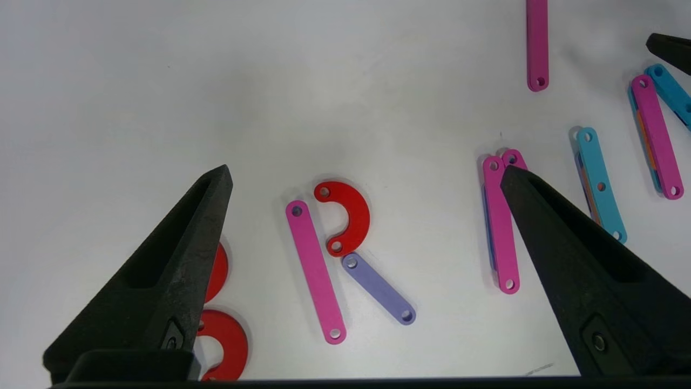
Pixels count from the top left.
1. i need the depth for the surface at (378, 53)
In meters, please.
0.331m
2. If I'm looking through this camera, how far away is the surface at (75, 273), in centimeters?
29.8cm
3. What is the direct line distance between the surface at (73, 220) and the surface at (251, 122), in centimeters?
17.6cm
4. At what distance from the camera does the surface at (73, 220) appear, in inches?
11.8in
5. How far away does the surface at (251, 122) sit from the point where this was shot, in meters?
0.317m
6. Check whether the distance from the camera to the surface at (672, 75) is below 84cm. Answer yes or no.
yes
